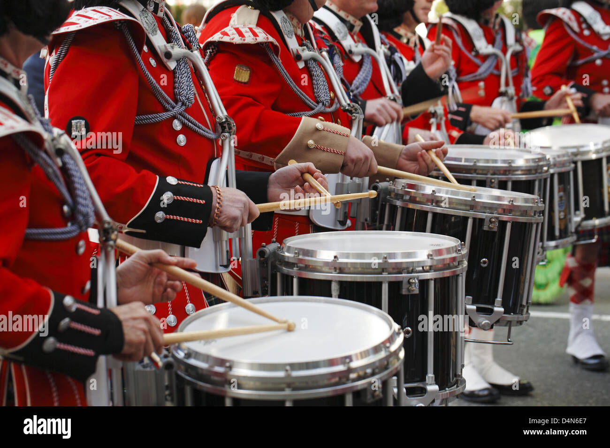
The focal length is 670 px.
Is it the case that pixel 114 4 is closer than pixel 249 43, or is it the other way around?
pixel 114 4

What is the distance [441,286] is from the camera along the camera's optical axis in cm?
203

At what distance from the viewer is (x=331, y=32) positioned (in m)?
3.45

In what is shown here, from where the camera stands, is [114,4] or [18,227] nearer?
[18,227]

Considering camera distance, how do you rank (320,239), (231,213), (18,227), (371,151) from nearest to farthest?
(18,227) → (231,213) → (320,239) → (371,151)

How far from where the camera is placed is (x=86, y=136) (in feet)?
5.86

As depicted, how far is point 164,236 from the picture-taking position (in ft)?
6.17

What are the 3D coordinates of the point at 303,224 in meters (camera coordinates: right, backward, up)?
(0.00, -2.76, 0.00)

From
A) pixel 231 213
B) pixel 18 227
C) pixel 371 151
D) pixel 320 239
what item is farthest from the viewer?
pixel 371 151

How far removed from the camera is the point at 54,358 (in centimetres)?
126

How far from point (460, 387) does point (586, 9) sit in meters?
4.09

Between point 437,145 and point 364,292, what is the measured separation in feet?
4.61

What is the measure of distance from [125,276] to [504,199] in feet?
5.30

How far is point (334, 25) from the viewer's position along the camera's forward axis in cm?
346

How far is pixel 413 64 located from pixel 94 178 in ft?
10.7

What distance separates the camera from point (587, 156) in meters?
4.07

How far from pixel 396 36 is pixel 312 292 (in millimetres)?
3165

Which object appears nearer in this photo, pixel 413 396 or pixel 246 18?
pixel 413 396

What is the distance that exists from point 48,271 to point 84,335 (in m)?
0.20

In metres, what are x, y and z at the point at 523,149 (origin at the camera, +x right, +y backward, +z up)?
(1.23, -3.76, 0.42)

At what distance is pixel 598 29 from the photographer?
508 centimetres

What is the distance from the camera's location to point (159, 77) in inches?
79.1

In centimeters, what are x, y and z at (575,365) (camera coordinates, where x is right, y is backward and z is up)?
(192, -476, -100)
